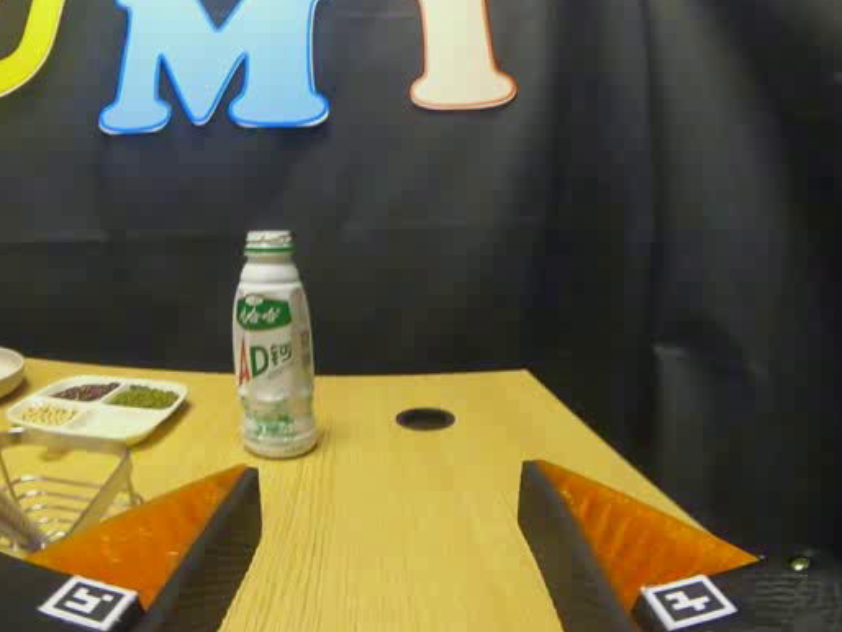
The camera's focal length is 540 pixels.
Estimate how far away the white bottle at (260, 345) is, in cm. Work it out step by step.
True size ≈ 5.9 cm
Edges: (232, 347), (311, 342)
Size in the image = √((311 - 232)² + (347 - 342)²) = 79 px
Depth = focal length × true size / size in the image = 540 × 5.9 / 79 = 40.3 cm
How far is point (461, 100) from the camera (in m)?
0.777
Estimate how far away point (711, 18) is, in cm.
61.3
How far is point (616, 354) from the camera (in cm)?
75.9
